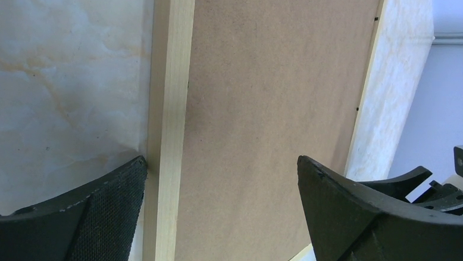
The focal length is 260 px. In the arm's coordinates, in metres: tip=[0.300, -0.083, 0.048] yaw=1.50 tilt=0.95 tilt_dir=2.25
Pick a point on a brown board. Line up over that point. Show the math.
Brown board: pixel (281, 40)
Spot straight below the gripper: (191, 150)
Gap right in the picture ~ 0.093 m
Gap up in the picture ~ 0.072 m
Picture right, in the arm's axes = (cos(yaw), sin(yaw)) = (cos(1.50), sin(1.50)) = (0.071, 0.997)
Picture up, in the arm's axes = (-sin(yaw), cos(yaw)) = (-0.997, 0.071)
Move = gap right * picture right + gap up * picture up = 0.093 * (0.071, 0.997) + 0.072 * (-0.997, 0.071) = (-0.065, 0.098) m
Goal = tip + move = (0.300, -0.083) + (-0.065, 0.098) = (0.235, 0.015) m
Length of the move = sqrt((-0.065)**2 + 0.098**2) = 0.118 m
Already lined up (within 0.02 m)? 0.118 >= 0.02, so no
